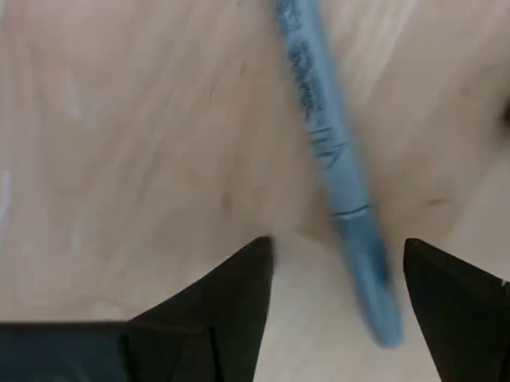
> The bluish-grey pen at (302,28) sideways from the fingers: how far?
1.1 cm to the left.
